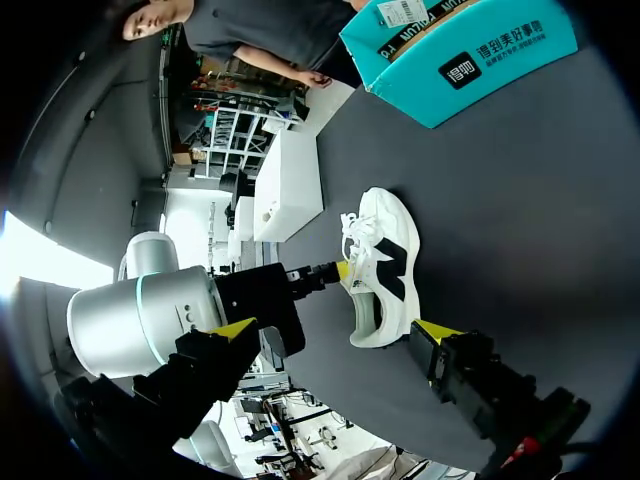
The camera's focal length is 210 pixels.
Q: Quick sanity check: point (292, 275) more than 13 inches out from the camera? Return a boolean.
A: false
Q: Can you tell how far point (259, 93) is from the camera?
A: 101.5 inches
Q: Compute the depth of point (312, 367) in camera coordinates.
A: 27.3 inches
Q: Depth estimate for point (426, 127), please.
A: 12.7 inches
